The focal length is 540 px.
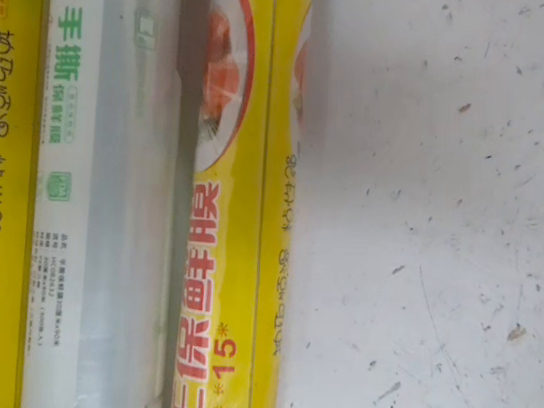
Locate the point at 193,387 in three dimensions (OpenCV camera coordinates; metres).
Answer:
(-0.026, 0.060, 0.192)

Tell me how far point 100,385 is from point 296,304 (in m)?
0.080

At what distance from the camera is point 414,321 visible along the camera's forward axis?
0.724 ft

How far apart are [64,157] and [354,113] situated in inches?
4.48

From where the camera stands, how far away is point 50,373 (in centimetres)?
18.4

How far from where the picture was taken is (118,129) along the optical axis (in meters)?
0.188

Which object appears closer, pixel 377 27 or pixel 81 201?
pixel 81 201

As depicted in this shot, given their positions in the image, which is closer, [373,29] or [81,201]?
[81,201]

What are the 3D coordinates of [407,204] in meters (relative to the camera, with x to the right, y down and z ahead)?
(0.058, 0.000, 0.223)

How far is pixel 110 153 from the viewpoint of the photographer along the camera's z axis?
18.7cm

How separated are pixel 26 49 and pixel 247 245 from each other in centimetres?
10.8

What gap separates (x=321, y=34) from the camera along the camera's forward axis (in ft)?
0.749

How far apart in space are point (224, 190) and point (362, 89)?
0.077 metres

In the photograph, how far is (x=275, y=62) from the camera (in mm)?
190

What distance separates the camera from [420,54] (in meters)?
0.224

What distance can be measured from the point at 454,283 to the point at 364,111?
78 mm

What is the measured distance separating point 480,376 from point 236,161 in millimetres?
131

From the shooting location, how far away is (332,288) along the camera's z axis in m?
0.225

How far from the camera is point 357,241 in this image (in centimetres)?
22.4

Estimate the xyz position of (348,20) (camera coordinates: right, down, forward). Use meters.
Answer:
(0.034, -0.074, 0.228)
